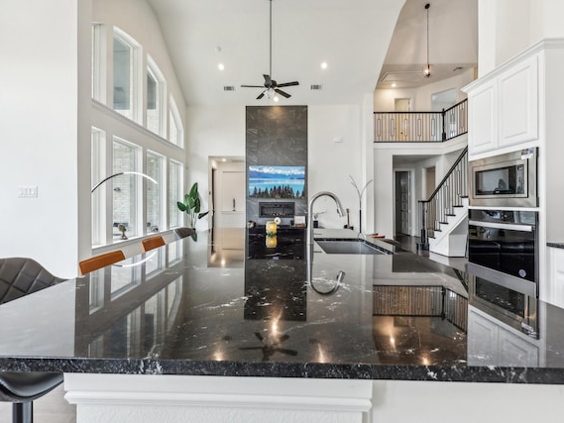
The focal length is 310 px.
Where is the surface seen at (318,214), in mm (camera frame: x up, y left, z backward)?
(-78, -928, -8029)

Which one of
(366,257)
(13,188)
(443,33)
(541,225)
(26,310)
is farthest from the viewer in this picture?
(443,33)

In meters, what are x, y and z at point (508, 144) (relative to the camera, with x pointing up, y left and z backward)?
(0.57, -1.93, -2.73)

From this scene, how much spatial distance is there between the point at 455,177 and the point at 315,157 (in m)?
3.15

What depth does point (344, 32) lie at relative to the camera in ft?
20.6

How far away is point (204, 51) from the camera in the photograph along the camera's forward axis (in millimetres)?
6546

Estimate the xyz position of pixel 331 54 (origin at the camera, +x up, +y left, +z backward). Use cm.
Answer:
(334, -105, -672)

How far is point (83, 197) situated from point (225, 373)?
10.7 ft

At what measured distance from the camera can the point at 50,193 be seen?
2.98 meters

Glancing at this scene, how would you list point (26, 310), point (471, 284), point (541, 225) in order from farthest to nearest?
point (541, 225)
point (471, 284)
point (26, 310)

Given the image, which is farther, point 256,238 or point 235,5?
point 235,5

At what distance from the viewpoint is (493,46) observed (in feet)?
9.99

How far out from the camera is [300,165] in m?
7.97

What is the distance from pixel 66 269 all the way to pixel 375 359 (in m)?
3.41

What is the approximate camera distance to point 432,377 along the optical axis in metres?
0.49

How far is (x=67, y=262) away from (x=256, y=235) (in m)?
1.89

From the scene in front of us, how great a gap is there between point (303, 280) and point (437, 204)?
683cm

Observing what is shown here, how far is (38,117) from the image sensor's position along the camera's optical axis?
2975mm

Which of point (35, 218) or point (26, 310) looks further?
point (35, 218)

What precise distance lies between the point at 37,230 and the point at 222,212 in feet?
19.1

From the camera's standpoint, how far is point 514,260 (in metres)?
2.66

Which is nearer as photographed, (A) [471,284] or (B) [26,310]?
(B) [26,310]

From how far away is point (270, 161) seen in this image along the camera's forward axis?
7.92m
